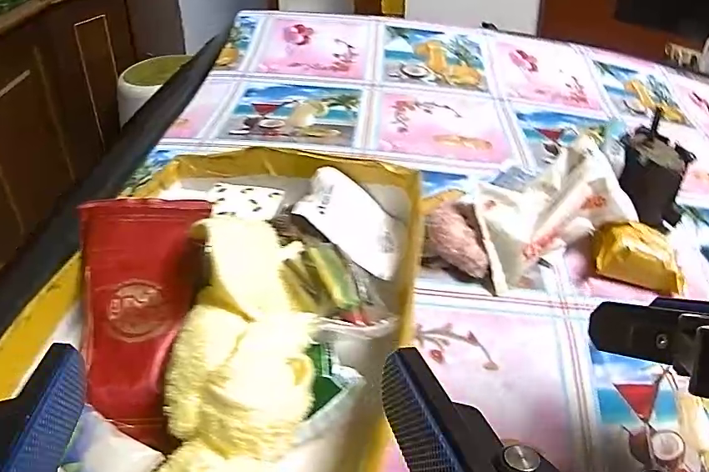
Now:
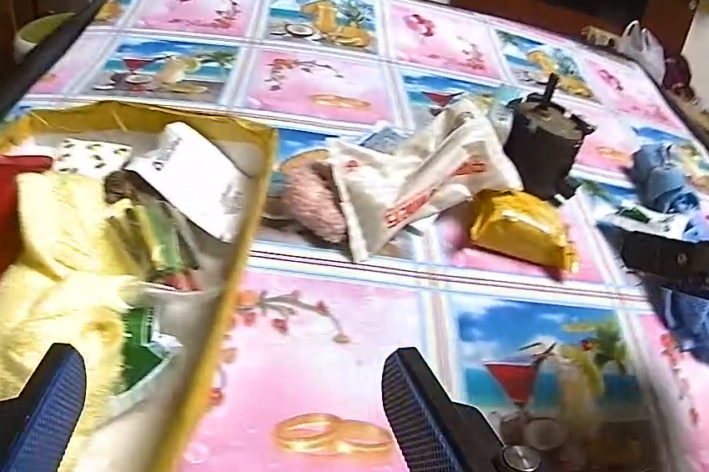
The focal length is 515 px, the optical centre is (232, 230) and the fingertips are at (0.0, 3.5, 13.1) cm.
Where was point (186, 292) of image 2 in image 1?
[362, 327]
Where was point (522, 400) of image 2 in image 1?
[646, 415]
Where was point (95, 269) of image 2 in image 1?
[283, 309]
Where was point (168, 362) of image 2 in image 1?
[346, 392]
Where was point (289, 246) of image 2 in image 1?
[437, 282]
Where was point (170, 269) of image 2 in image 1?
[348, 307]
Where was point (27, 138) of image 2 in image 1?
[175, 182]
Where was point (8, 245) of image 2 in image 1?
[185, 286]
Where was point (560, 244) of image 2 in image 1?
[673, 270]
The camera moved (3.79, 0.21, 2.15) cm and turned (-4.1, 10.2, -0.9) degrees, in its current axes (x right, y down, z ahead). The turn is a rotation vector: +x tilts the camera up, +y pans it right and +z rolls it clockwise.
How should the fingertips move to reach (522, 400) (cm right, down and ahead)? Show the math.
In image 1: (646, 415)
Lens distortion: too large to triangulate
Depth ≈ 22.1 cm
Right of the camera ≈ 14.7 cm
Down from the camera ≈ 8.6 cm
Offset = (right, down, depth) − fingertips = (14.7, 8.6, 22.1) − (0.0, 3.5, 13.1) = (14.7, 5.1, 9.0) cm
Between the fingers? no
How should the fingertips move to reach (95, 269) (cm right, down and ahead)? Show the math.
In image 1: (283, 309)
Lens distortion: small
Without the rotation = (283, 309) rotated by (4.1, -10.2, 0.9) degrees = (190, 272)
Shift in x = 190 − 95 = 95 px
Pixels from centre = 190 − 232 = -42 px
Depth = (focal length × move right − pixels from centre × move ahead) / shift = (515 × 3.79 − (-42) × 2.15) / 95 = (1951.85 − (-90.3)) / 95 = 2042.15 / 95 = 21.5 cm
Right of the camera ≈ -5.9 cm
Down from the camera ≈ 1.7 cm
Offset = (right, down, depth) − fingertips = (-5.9, 1.7, 21.5) − (0.0, 3.5, 13.1) = (-5.9, -1.8, 8.4) cm
Between the fingers? no
